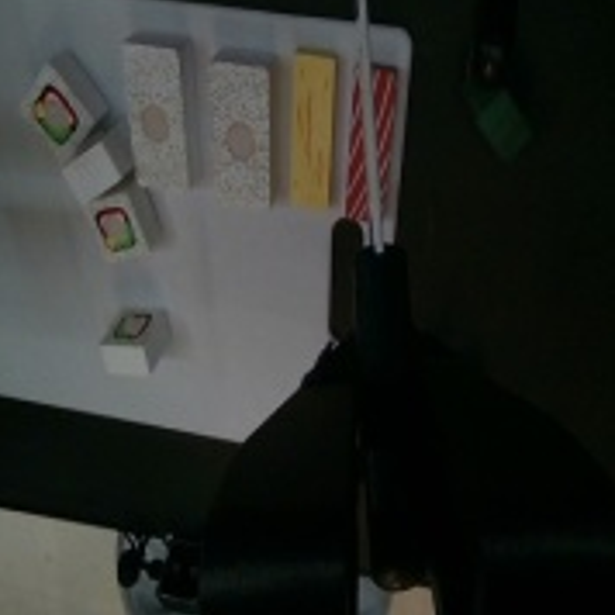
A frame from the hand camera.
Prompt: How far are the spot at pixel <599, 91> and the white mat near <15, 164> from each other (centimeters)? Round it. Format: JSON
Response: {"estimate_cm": 39}

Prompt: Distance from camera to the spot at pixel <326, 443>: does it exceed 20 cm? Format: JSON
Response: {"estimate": false}

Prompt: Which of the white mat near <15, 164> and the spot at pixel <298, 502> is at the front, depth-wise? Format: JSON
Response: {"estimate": "spot at pixel <298, 502>"}

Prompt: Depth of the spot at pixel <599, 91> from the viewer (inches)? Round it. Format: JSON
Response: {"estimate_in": 12}

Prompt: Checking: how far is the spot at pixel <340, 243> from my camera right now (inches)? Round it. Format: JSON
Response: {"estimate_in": 15}

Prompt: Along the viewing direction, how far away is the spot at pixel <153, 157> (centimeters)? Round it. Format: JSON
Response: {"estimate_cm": 35}

